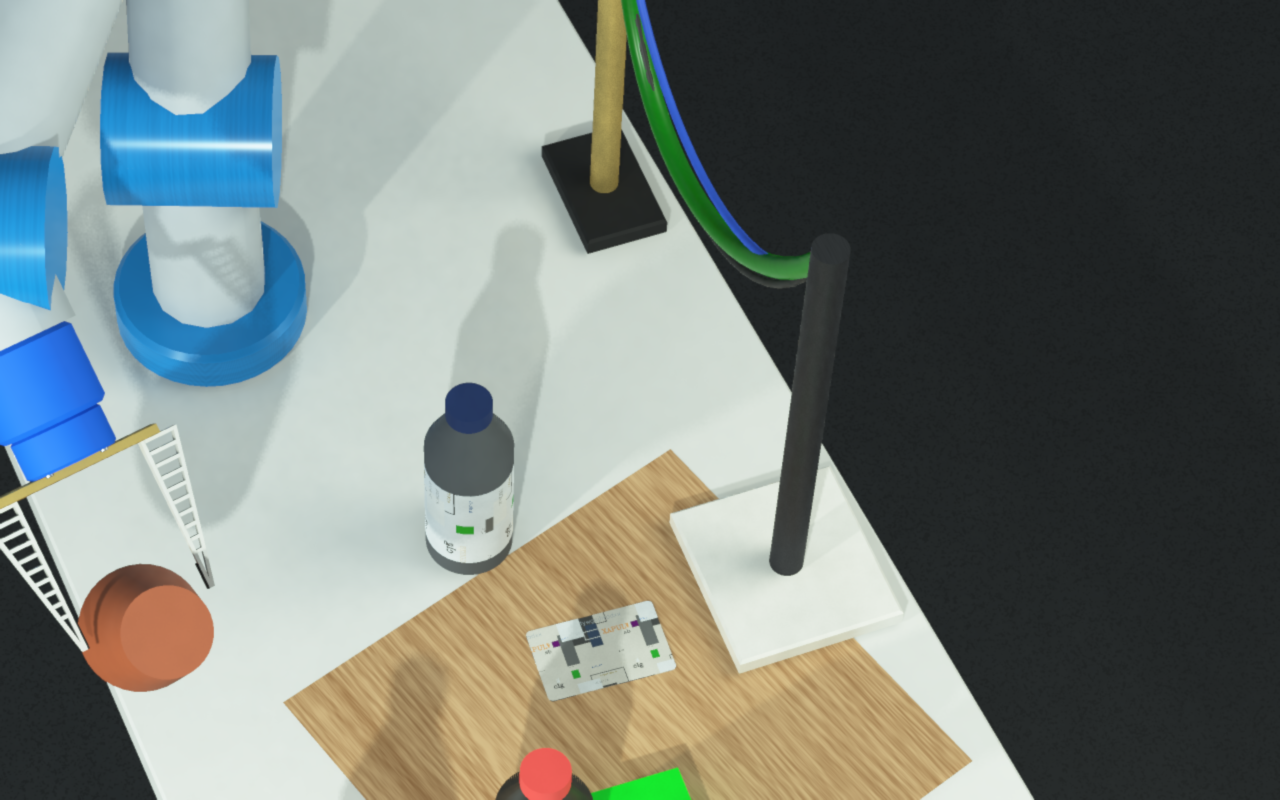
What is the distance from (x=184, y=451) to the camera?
224.7 cm

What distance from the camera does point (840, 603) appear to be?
2.181m

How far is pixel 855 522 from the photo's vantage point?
7.277 ft

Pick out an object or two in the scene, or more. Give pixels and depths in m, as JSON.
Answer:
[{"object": "card", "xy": [600, 651], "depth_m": 2.170}, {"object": "bottle", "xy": [469, 483], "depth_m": 2.112}]

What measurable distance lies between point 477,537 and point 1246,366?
1.302 m

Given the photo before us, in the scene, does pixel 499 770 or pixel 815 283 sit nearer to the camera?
pixel 815 283

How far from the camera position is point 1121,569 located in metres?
3.120

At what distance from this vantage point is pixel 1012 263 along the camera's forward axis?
3.321 metres

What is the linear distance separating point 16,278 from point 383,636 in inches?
16.62

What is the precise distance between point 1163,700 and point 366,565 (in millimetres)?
1076

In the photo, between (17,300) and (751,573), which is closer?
(17,300)

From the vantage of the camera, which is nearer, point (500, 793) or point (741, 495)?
point (500, 793)

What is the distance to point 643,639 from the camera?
2176mm

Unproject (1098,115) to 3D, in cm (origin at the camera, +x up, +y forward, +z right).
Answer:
(29.1, 343.6, 46.8)

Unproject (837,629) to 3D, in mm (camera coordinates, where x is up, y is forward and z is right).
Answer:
(-148, 2170, 127)

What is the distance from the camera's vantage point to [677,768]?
6.871ft

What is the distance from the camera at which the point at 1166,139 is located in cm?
342.1

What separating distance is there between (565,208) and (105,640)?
0.605 metres
